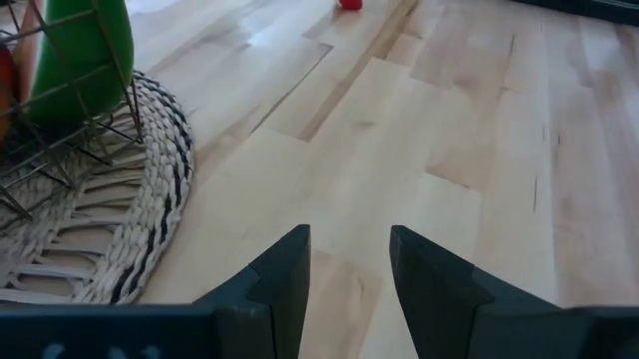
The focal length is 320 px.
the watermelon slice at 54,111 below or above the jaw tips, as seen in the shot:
above
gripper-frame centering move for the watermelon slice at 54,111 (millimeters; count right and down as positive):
[-156, -33]
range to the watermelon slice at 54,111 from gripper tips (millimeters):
177
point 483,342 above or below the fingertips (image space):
below
